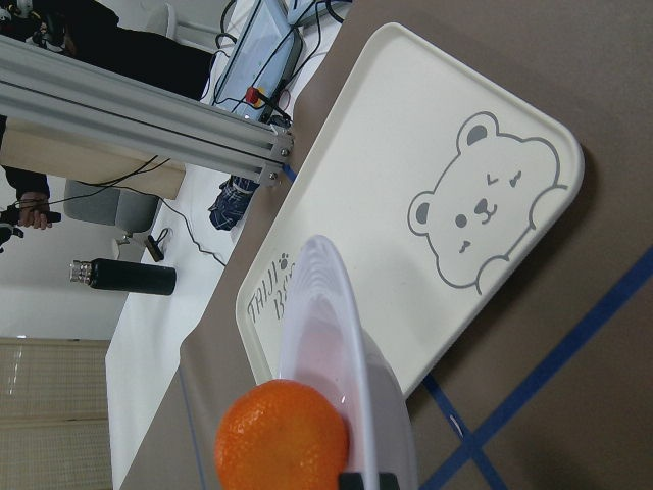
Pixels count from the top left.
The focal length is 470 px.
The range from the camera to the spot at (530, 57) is 32 cm.
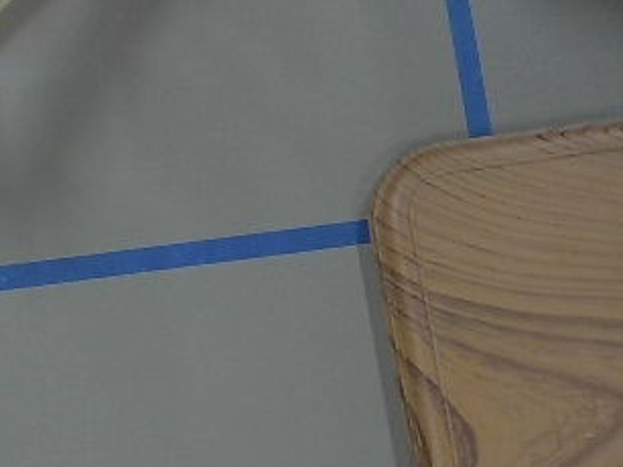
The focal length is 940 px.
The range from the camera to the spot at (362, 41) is 41 cm.
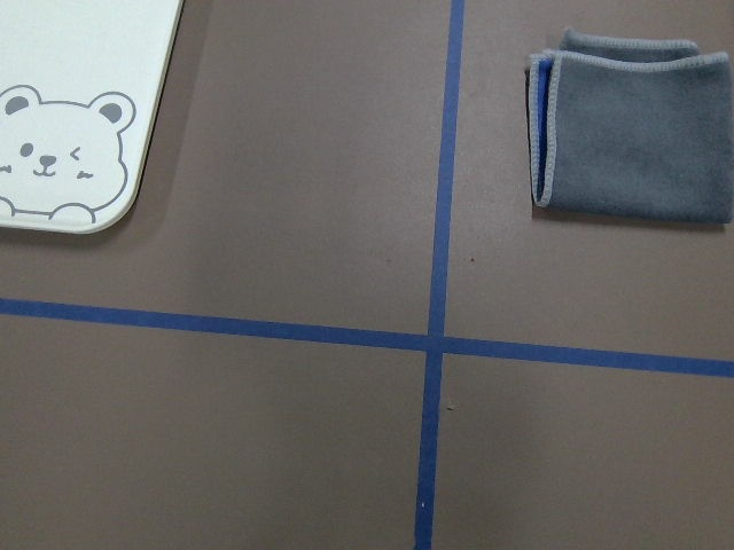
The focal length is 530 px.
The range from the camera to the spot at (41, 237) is 35 cm.
